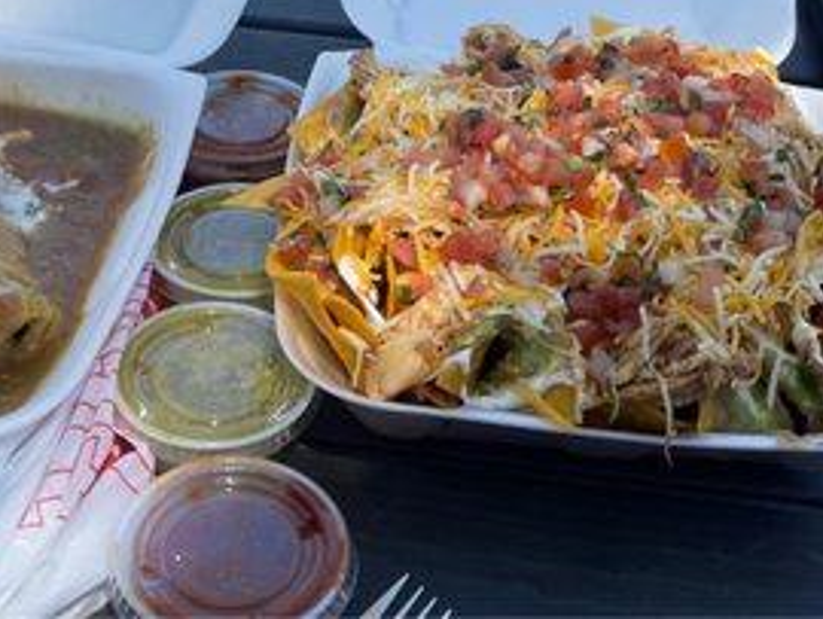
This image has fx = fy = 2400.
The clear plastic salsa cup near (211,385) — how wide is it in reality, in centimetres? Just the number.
6.4
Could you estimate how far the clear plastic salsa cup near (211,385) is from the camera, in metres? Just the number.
0.786
